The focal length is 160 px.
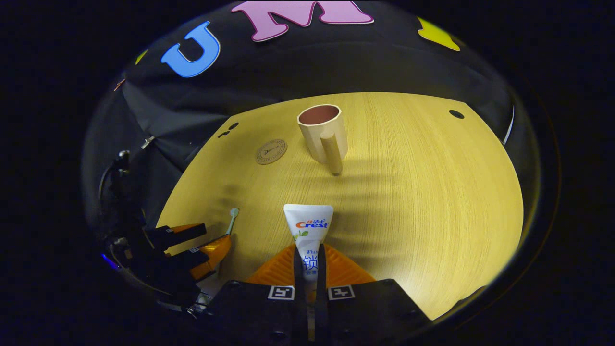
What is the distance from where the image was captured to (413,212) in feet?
0.623

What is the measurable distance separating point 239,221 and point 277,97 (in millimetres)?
543

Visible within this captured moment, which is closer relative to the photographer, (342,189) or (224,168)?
(342,189)

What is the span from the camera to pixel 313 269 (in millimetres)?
98

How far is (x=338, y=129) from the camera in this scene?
0.241 m

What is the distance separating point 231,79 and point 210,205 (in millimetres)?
529

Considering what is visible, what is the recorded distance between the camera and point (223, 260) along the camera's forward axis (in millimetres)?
233

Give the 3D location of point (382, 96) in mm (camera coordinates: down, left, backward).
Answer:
(-303, -248, -404)

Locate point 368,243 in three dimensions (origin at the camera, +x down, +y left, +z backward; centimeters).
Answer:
(10.7, -8.6, -18.8)

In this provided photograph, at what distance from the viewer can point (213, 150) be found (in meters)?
0.532

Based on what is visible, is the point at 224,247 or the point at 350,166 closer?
the point at 224,247

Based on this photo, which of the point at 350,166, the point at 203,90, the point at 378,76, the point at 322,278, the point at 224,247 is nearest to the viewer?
the point at 322,278

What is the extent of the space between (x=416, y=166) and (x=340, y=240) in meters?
0.200

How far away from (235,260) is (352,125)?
426 millimetres

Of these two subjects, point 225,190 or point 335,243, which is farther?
point 225,190

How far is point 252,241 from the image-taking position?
0.243 m

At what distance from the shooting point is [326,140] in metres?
0.201

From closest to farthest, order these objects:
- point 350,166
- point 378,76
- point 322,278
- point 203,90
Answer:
point 322,278 < point 350,166 < point 378,76 < point 203,90

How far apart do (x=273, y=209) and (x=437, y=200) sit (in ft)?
0.947

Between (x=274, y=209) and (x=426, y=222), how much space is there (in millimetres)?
260

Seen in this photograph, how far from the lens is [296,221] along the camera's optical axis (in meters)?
0.149

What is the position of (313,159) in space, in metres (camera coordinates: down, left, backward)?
(-0.041, -0.012, -0.319)

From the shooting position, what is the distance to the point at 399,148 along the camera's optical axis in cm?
26.8
